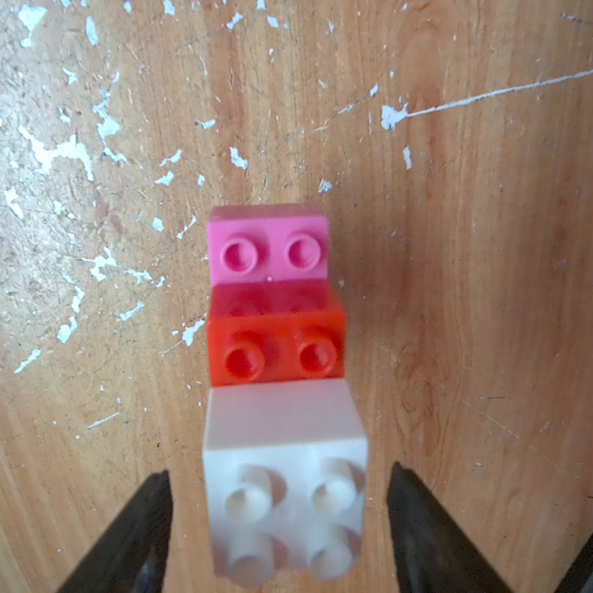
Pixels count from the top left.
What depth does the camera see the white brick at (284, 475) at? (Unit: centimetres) 7.6 centimetres
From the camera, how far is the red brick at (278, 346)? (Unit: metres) 0.090 metres
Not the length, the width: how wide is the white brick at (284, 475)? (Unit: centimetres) 3.1 centimetres
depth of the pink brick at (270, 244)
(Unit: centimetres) 10.2 centimetres
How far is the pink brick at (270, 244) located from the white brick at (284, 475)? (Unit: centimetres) 5.1 centimetres
